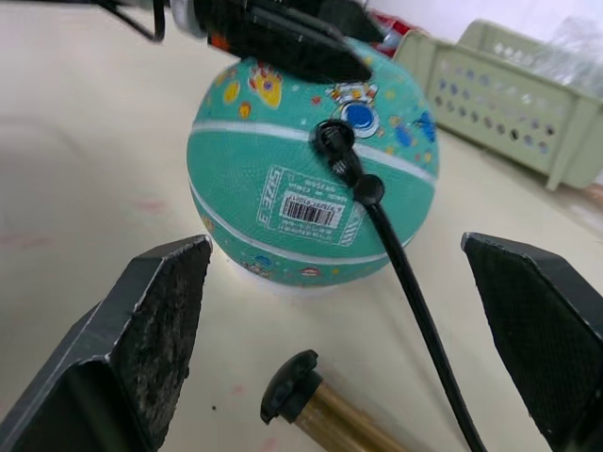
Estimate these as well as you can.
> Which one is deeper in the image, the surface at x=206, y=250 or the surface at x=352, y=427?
The surface at x=352, y=427.
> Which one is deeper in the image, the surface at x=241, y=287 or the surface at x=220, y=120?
The surface at x=241, y=287.
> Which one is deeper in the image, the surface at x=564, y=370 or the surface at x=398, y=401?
The surface at x=398, y=401.
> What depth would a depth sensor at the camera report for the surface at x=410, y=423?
8.1 inches.
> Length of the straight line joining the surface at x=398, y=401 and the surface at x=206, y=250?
6.8 inches.
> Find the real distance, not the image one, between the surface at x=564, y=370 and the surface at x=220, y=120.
7.1 inches.
